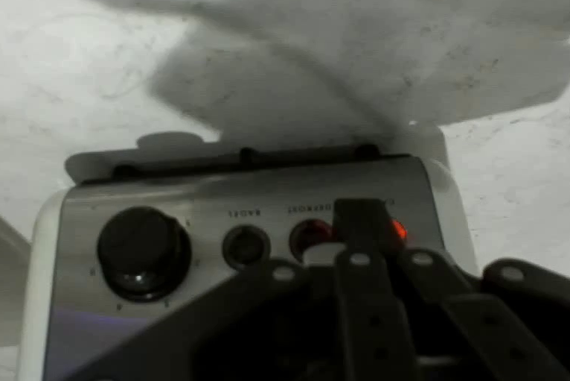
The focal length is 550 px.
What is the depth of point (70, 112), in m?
0.199
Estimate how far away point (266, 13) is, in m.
0.158
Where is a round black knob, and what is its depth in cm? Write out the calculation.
Location: (141, 253)
Opposite edges: (125, 209), (163, 296)
Size in pixels = √((163 − 125)² + (296 − 209)²) = 95 px
Physical size ≈ 3.1 cm
Depth = focal length × physical size / size in pixels = 550 × 3.1 / 95 = 17.9 cm
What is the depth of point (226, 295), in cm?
11.1
